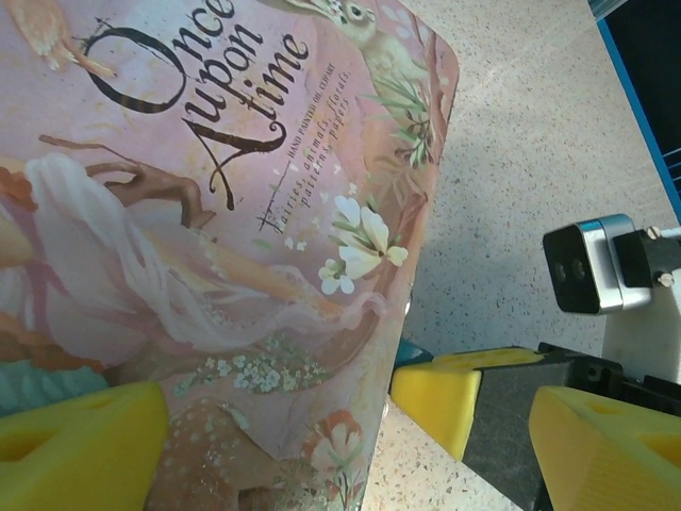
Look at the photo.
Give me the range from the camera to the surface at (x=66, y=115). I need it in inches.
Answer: 4.0
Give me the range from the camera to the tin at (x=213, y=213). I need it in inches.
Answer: 4.6
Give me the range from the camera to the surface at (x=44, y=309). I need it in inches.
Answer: 3.6
